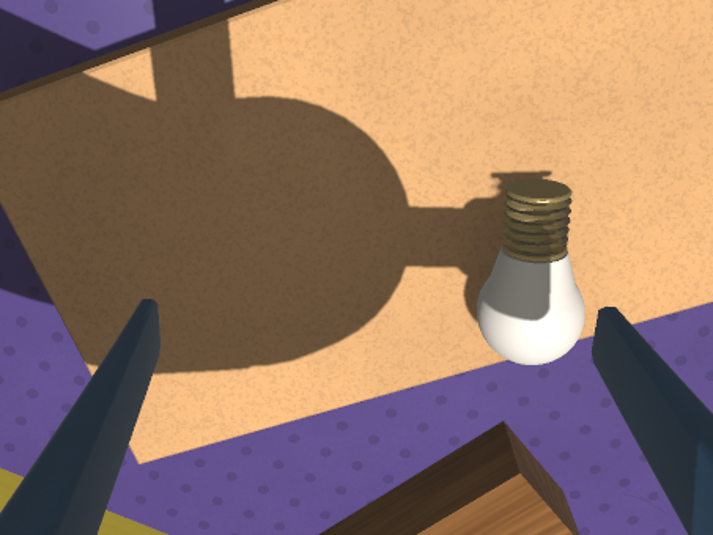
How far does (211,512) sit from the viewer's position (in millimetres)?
254

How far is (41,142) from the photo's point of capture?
6.91 inches

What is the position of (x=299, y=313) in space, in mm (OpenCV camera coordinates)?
(-14, 11, 194)

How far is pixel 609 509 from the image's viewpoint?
0.837ft

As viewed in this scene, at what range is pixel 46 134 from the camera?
0.175m

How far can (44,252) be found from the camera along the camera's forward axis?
0.187 meters

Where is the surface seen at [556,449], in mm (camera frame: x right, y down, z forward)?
(59, 54, 246)

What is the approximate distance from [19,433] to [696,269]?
19.3cm

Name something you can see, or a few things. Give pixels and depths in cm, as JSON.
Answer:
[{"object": "bulb", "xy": [532, 279], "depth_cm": 17.0}, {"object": "box", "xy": [408, 134], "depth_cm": 17.7}]

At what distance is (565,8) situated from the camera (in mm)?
166

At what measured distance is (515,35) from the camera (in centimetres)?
16.8

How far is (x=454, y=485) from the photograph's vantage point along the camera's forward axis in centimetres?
23.3

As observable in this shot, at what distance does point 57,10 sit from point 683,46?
14.2cm
